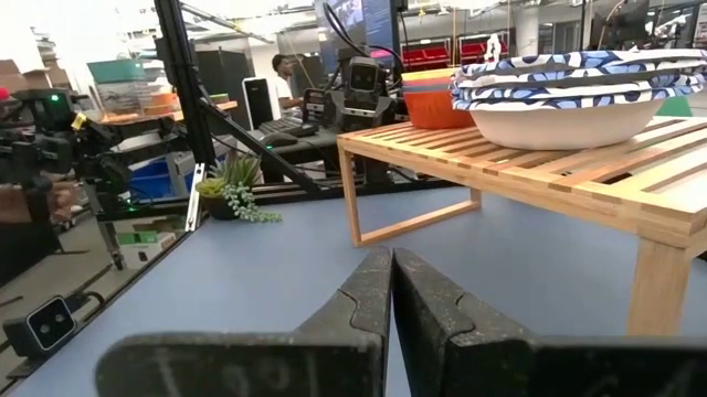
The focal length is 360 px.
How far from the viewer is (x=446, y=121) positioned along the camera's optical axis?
454 millimetres

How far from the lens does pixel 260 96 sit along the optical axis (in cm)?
194.8

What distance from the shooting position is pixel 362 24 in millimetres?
1196

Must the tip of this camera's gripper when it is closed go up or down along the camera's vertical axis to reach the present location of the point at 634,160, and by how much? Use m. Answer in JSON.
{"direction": "up", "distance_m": 0.047}

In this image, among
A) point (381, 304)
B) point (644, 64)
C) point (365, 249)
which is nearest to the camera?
point (381, 304)

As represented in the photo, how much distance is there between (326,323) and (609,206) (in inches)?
7.74

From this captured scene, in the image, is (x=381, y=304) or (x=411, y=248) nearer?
(x=381, y=304)

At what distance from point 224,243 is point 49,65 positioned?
3.721 metres

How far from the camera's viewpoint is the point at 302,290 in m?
0.460

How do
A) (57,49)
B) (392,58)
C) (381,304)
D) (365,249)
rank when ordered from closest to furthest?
(381,304), (365,249), (392,58), (57,49)

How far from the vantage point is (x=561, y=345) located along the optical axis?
3.4cm

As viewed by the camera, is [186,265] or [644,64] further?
[186,265]

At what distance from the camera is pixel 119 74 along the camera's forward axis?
2.281 metres

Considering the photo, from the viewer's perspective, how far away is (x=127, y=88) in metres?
2.310

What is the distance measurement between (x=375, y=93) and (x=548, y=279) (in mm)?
370

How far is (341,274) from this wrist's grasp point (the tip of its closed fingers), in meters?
0.388

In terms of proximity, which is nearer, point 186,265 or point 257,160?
point 186,265

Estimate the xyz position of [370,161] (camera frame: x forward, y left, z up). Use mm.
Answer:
(782, -28, 88)

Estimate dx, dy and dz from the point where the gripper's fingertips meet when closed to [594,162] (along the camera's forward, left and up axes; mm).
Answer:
(141, -156, 46)

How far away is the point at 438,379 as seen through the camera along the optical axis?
62mm

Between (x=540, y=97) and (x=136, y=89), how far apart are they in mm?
2681

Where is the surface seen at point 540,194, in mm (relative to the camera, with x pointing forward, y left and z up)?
(232, -119, 5)

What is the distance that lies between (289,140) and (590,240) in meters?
0.852

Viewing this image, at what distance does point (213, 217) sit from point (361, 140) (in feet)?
1.497

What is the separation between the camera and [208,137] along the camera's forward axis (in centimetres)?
77.3

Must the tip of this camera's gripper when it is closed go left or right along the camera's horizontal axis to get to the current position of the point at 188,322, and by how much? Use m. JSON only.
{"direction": "left", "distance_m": 0.210}

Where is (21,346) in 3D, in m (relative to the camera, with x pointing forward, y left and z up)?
(0.376, 0.355, -0.153)
